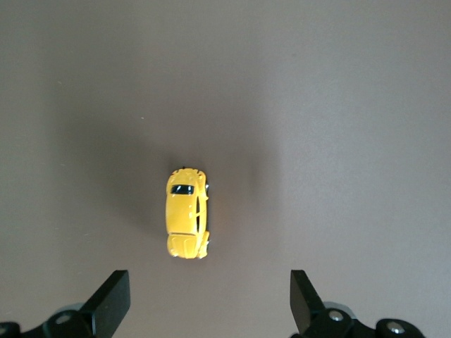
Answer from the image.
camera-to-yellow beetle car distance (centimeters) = 29.3
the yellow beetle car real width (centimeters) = 4.6
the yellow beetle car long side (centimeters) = 10.3
